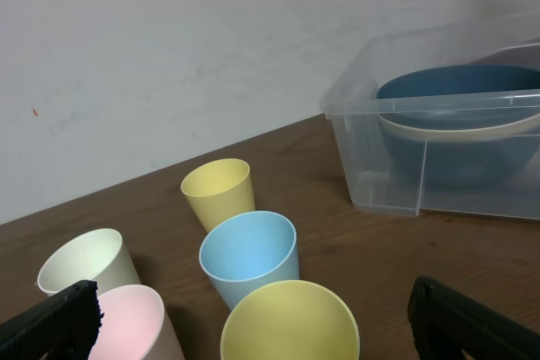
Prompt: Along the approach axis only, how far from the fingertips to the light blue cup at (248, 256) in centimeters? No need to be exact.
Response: 18 centimeters or so.

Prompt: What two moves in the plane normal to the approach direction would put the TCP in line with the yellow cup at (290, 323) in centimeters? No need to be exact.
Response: Correction is 3 centimeters right and 12 centimeters down.

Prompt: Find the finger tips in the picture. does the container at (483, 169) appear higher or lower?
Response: In the picture, the container at (483, 169) appears higher than the finger tips.

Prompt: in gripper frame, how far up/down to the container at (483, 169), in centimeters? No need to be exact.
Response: Move the gripper 5 centimeters down.

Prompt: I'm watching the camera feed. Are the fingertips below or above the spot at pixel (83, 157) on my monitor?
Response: The fingertips appear below the spot at pixel (83, 157) in the picture.

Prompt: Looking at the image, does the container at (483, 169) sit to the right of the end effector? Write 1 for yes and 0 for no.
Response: 1

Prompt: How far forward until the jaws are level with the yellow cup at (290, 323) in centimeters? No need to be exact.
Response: 9 centimeters more.

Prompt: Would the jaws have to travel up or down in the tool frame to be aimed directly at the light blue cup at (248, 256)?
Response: Move down.

